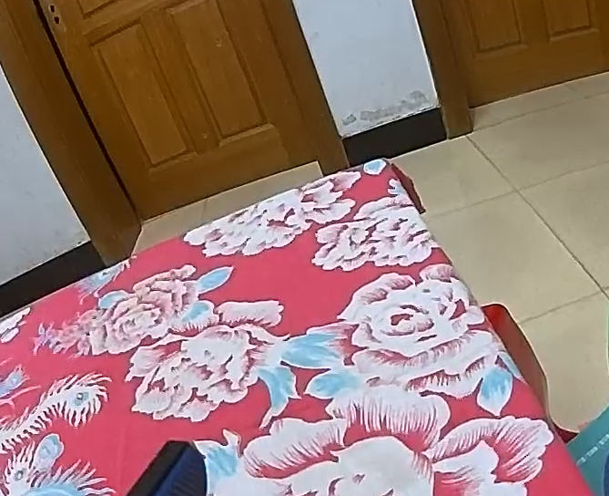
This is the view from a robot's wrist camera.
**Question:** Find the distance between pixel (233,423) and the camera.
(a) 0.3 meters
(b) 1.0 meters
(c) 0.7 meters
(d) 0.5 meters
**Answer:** (a)

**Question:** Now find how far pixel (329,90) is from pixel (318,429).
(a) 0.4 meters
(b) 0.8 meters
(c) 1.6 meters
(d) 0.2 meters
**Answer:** (c)

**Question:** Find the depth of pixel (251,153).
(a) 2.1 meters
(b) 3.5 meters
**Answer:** (a)

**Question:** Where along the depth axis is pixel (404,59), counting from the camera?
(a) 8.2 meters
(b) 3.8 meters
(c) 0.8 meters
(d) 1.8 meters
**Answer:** (d)

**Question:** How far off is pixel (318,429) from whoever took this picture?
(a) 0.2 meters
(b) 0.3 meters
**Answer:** (b)

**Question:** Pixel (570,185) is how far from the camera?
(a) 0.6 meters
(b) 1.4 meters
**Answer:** (b)

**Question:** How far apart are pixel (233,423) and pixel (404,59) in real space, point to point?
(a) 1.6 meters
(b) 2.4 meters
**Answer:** (a)

